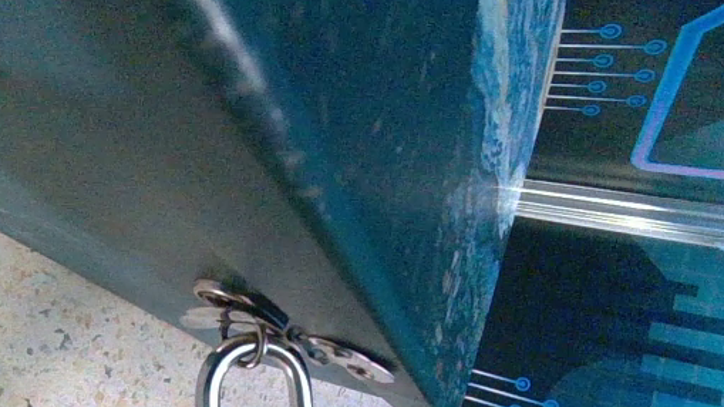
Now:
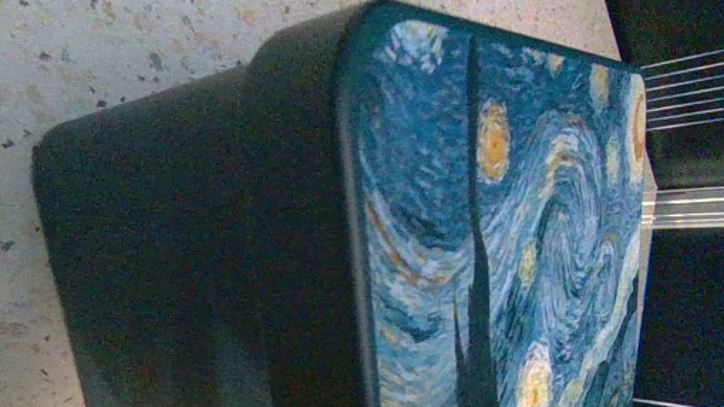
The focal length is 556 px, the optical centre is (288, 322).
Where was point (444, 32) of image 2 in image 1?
out of view
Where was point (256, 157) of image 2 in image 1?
out of view
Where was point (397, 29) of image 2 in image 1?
out of view
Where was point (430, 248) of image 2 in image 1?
out of view
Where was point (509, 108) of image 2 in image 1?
out of view
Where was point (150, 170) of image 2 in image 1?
out of view
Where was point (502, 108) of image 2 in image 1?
out of view
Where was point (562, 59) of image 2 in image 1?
out of view
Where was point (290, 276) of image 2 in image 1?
out of view
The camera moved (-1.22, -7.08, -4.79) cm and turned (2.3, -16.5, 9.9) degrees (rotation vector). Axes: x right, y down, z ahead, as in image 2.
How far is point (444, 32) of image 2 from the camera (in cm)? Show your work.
In image 1: out of view, so can't triangulate
Depth by eye: about 7.0 cm
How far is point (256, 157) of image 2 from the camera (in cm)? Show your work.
In image 1: out of view, so can't triangulate
Depth by eye: about 6.3 cm
